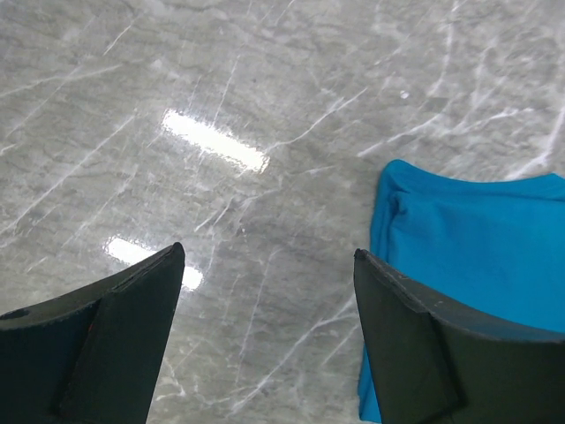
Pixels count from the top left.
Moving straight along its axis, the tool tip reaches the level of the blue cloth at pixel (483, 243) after 10 centimeters.
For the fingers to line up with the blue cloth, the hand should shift 19 centimeters to the right.
